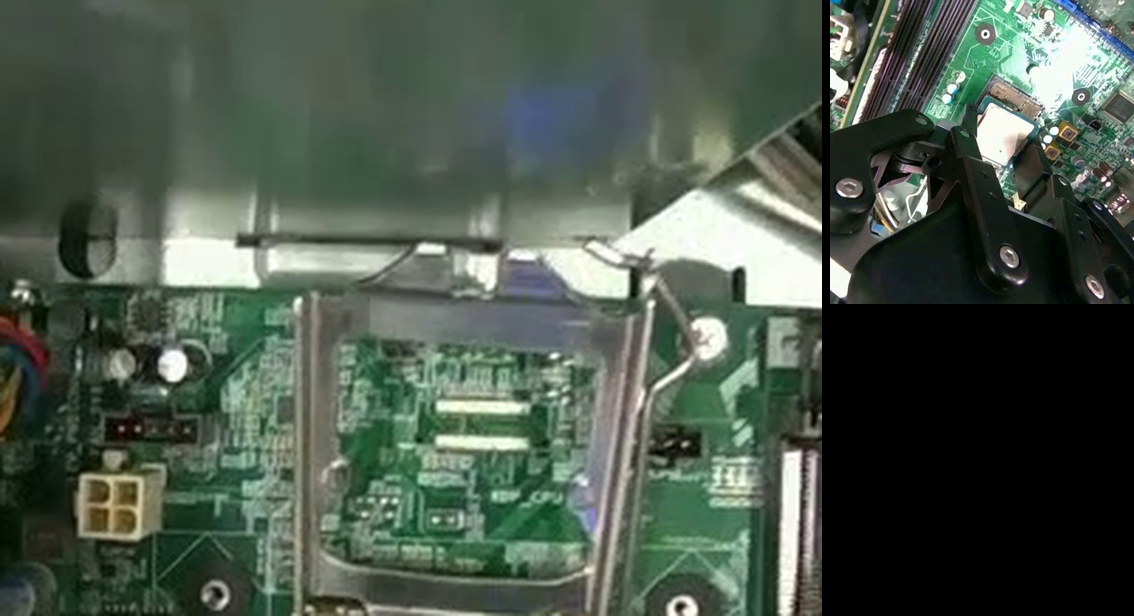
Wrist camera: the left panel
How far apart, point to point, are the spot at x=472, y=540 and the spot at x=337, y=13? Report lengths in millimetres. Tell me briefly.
Straight line: 125mm.
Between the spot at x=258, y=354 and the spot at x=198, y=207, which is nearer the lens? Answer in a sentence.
I'd say the spot at x=198, y=207.
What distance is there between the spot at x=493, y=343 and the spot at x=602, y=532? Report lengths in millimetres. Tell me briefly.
Around 34mm, point to point.
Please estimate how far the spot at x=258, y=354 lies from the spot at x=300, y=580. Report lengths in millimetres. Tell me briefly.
Best guess: 37mm.
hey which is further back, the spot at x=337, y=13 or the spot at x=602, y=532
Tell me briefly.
Looks like the spot at x=602, y=532.
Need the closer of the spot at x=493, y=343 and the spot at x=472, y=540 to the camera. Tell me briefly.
the spot at x=493, y=343
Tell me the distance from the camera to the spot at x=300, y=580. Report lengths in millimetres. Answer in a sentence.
It's 175mm away.
